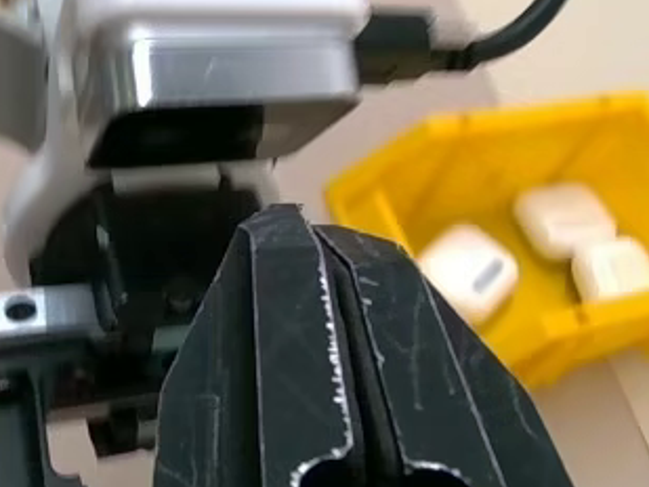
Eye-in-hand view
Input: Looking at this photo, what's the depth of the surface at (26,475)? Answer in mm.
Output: 161
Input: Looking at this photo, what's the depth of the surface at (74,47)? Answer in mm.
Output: 135
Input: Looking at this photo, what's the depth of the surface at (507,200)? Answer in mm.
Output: 459
